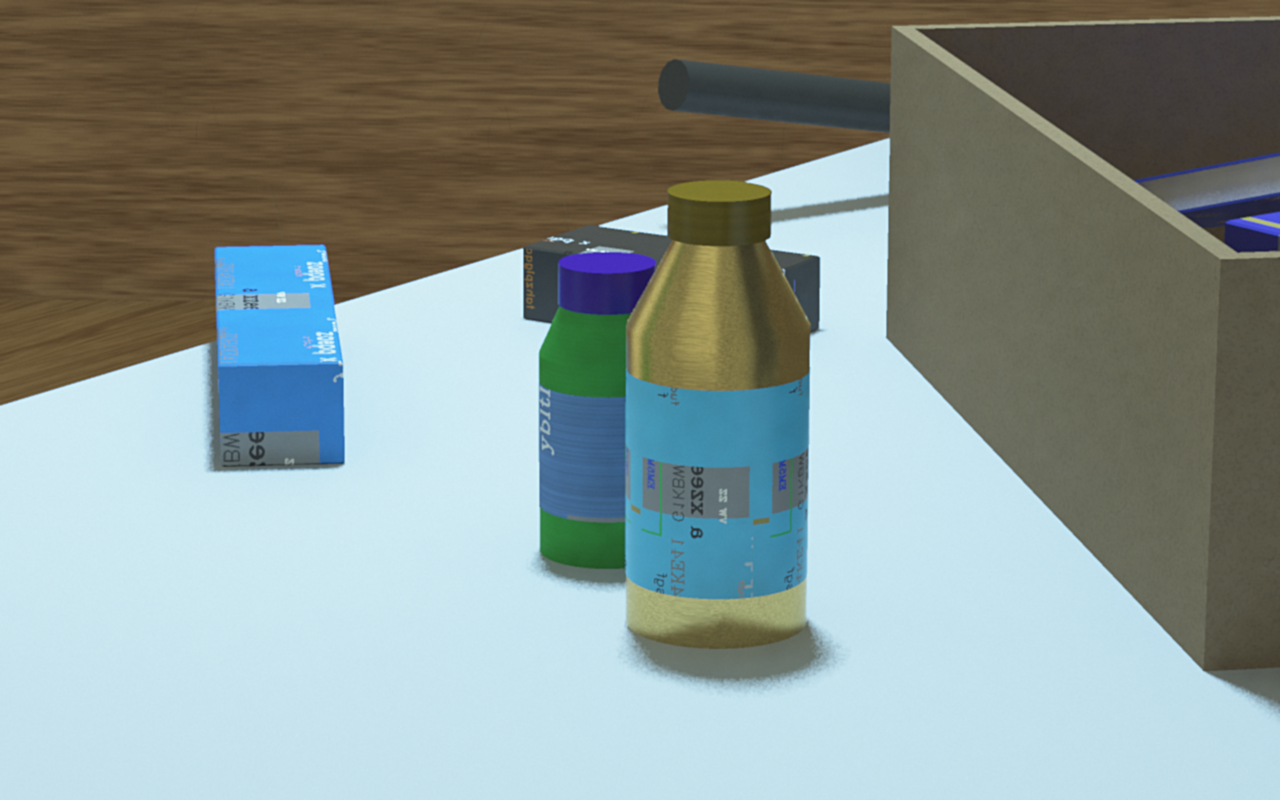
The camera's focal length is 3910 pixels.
**Question:** Between the bottle seen at x=717, y=431 and the surface at x=590, y=451, what's the distance, in meters? Just the number.
**Answer:** 0.09

**Question:** For this image, determine the depth of the box seen at x=278, y=358. Measure in meters. Just the number.
**Answer:** 1.31

**Question:** What's the range from the camera to the bottle seen at x=717, y=431, in meters? Just the number.
**Answer:** 1.11

**Question:** Depth reading at the surface at x=854, y=113, in meters? Just the number.
**Answer:** 1.70

